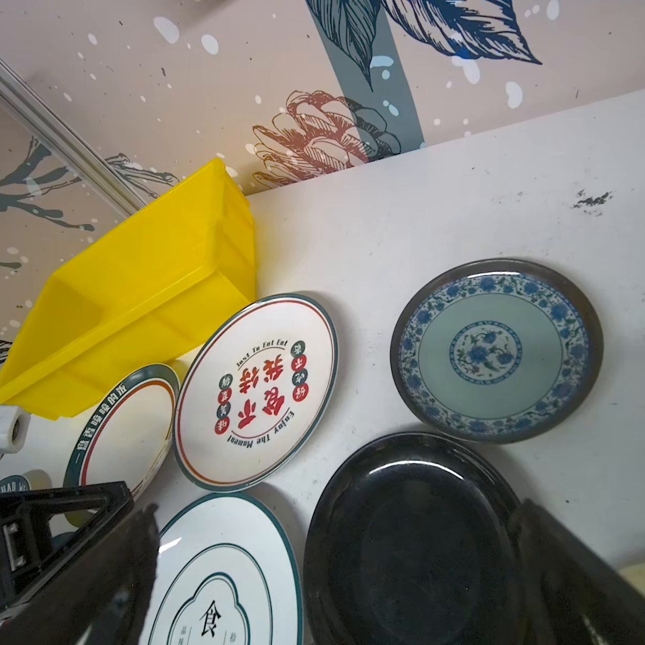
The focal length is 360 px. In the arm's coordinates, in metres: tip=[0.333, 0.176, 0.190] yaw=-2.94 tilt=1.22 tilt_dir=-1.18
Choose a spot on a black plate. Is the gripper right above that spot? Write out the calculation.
Black plate: pixel (408, 535)
Spot straight below the gripper: (474, 595)
Error right in the image ≈ -0.035 m
Error up in the image ≈ 0.032 m
Image right, in the arm's axes = (cos(yaw), sin(yaw)) = (cos(-2.94), sin(-2.94)) = (-0.980, -0.200)
Image up, in the arm's axes = (-sin(yaw), cos(yaw)) = (0.200, -0.980)
Move = error right × image right + error up × image up = -0.035 × (-0.980, -0.200) + 0.032 × (0.200, -0.980) = (0.041, -0.024) m
Target = tip + move = (0.333, 0.176) + (0.041, -0.024) = (0.374, 0.152) m
Distance to move = √(0.041² + (-0.024)²) = 0.048 m
Lined up (within 0.02 m)? 0.048 ≥ 0.02, so no
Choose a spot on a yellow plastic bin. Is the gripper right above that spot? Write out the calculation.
Yellow plastic bin: pixel (138, 312)
Spot straight below the gripper: (474, 595)
Error right in the image ≈ -0.298 m
Error up in the image ≈ 0.248 m
Image right, in the arm's axes = (cos(yaw), sin(yaw)) = (cos(-2.94), sin(-2.94)) = (-0.980, -0.200)
Image up, in the arm's axes = (-sin(yaw), cos(yaw)) = (0.200, -0.980)
Move = error right × image right + error up × image up = -0.298 × (-0.980, -0.200) + 0.248 × (0.200, -0.980) = (0.342, -0.183) m
Target = tip + move = (0.333, 0.176) + (0.342, -0.183) = (0.675, -0.007) m
Distance to move = √(0.342² + (-0.183)²) = 0.388 m
Lined up (within 0.02 m)? 0.388 ≥ 0.02, so no
